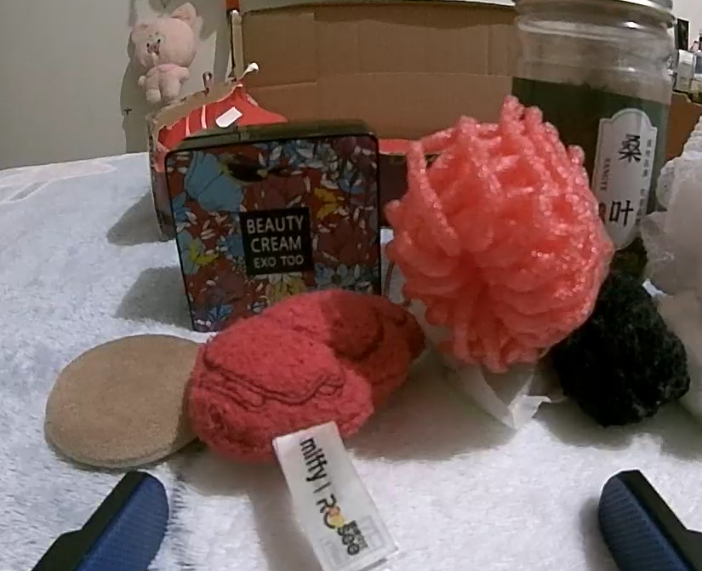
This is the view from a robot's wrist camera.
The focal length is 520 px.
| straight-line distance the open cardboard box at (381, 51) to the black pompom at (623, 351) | 419 mm |
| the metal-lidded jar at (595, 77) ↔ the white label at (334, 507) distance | 139 mm |
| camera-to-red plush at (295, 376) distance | 107 mm |
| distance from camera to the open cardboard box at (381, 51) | 457 mm |
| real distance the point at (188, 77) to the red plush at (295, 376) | 1306 mm |
